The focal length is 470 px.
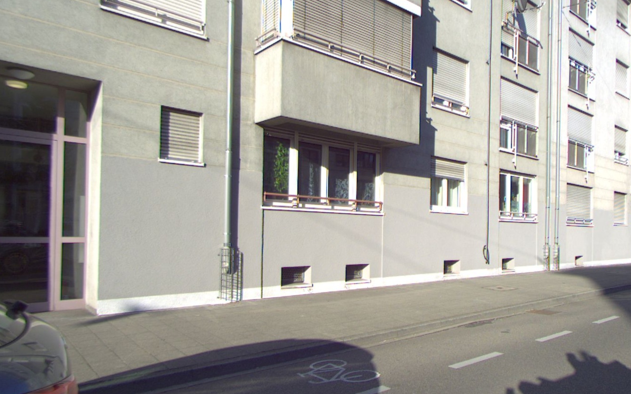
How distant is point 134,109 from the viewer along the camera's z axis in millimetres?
7541

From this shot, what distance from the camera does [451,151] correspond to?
1215cm

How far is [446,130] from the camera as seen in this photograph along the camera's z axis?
39.6 ft

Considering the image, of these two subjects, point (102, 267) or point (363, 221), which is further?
point (363, 221)

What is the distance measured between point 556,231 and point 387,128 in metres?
9.39

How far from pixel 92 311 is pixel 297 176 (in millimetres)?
4190

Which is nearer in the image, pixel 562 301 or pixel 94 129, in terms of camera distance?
pixel 94 129

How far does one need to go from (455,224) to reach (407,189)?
2055 mm

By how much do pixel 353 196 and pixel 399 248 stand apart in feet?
5.69

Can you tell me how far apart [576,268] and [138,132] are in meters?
14.0

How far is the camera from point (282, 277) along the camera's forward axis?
9281mm

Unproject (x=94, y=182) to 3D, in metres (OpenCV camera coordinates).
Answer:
(-3.35, -0.21, 7.54)

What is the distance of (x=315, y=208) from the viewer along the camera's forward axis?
9.51 meters

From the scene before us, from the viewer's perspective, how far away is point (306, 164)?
389 inches

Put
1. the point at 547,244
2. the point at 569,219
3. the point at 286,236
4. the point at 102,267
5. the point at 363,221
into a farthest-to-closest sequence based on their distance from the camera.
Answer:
the point at 569,219 > the point at 547,244 > the point at 363,221 > the point at 286,236 > the point at 102,267

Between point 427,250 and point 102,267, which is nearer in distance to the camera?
point 102,267

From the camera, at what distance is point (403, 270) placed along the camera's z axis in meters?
10.9

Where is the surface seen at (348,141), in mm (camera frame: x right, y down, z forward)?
(741, -1141, 10218)

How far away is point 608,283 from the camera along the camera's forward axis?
11.6 m

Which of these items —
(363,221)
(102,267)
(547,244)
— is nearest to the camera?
(102,267)

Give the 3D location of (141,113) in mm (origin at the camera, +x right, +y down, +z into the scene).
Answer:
(-2659, -1222, 7591)

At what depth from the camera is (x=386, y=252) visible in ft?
34.8

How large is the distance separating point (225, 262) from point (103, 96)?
10.1 ft
